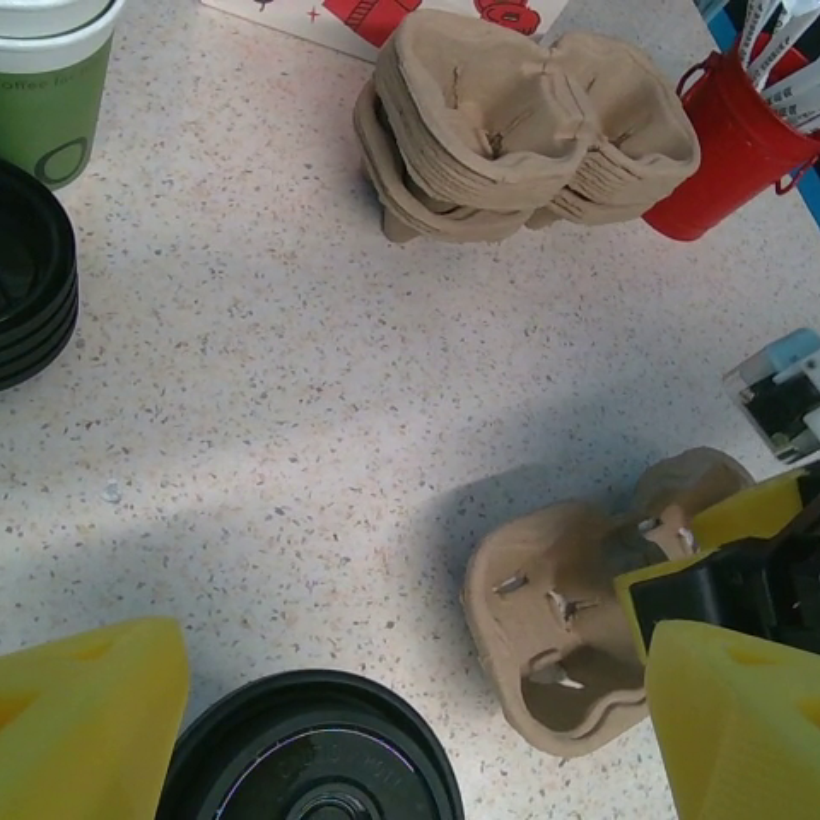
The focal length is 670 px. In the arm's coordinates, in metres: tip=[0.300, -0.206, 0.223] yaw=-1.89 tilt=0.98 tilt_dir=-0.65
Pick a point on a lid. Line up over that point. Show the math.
Lid: pixel (301, 743)
Going straight down, the gripper lands at: (251, 681)
Error right in the image ≈ 0.013 m
Error up in the image ≈ -0.015 m
Image right, in the arm's axes = (cos(yaw), sin(yaw)) = (cos(-1.89), sin(-1.89)) = (-0.314, -0.949)
Image up, in the arm's axes = (-sin(yaw), cos(yaw)) = (0.949, -0.314)
Move = error right × image right + error up × image up = 0.013 × (-0.314, -0.949) + (-0.015) × (0.949, -0.314) = (-0.018, -0.008) m
Goal = tip + move = (0.300, -0.206) + (-0.018, -0.008) = (0.282, -0.214) m
Length of the move = √((-0.018)² + (-0.008)²) = 0.01970 m
Lined up before moving (within 0.02 m)? 0.01970 < 0.02, so yes
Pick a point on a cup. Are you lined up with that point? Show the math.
Cup: pixel (21, 98)
Going straight down, the gripper lands at: (251, 681)
Error right in the image ≈ -0.101 m
Error up in the image ≈ 0.197 m
Image right, in the arm's axes = (cos(yaw), sin(yaw)) = (cos(-1.89), sin(-1.89)) = (-0.314, -0.949)
Image up, in the arm's axes = (-sin(yaw), cos(yaw)) = (0.949, -0.314)
Move = error right × image right + error up × image up = -0.101 × (-0.314, -0.949) + 0.197 × (0.949, -0.314) = (0.219, 0.034) m
Goal = tip + move = (0.300, -0.206) + (0.219, 0.034) = (0.519, -0.172) m
Length of the move = √(0.219² + 0.034²) = 0.222 m
Lined up (within 0.02 m)? 0.222 ≥ 0.02, so no
